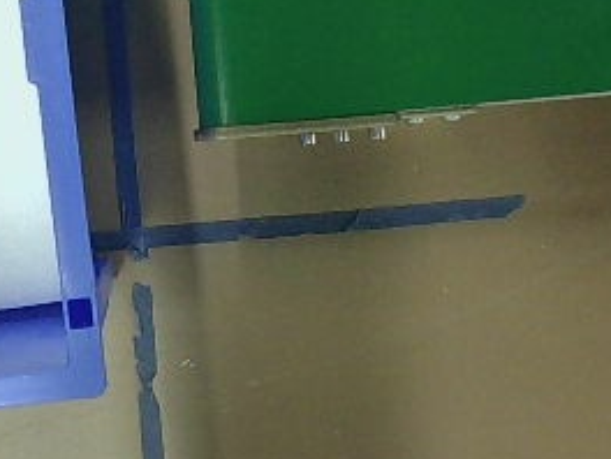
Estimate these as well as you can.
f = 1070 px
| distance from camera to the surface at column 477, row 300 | 52.1cm |
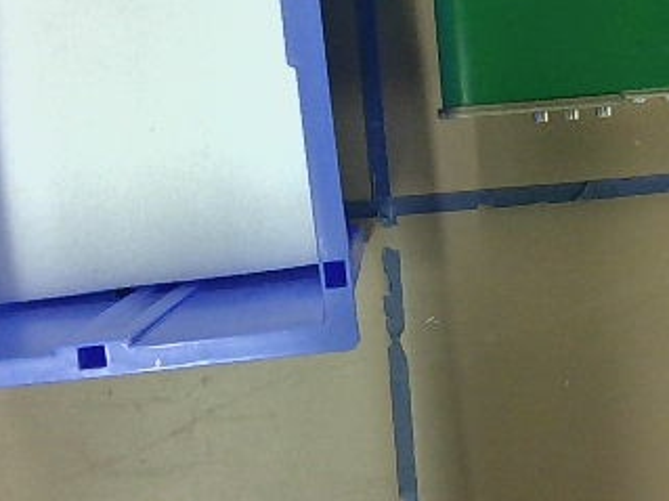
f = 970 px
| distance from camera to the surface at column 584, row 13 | 41.5cm |
